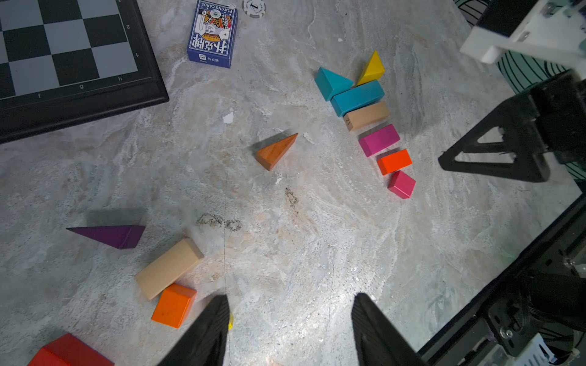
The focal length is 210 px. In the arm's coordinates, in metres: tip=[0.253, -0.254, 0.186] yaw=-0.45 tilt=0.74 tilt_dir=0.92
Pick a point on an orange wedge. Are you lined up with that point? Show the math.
Orange wedge: at (275, 152)
Where the gripper would land if it went straight down: (265, 264)
Offset right in the image ≈ 0.007 m
Offset up in the image ≈ 0.132 m
Image right, in the arm's axes = (cos(yaw), sin(yaw)) = (cos(-0.45), sin(-0.45)) = (0.900, -0.435)
Image up, in the arm's axes = (-sin(yaw), cos(yaw)) = (0.435, 0.900)
Move = offset right * image right + offset up * image up = 0.007 * (0.900, -0.435) + 0.132 * (0.435, 0.900) = (0.064, 0.116) m
Goal = tip + move = (0.253, -0.254) + (0.064, 0.116) = (0.317, -0.138) m
Distance to move = sqrt(0.064^2 + 0.116^2) = 0.132 m
Lined up (within 0.02 m)? 0.132 >= 0.02, so no
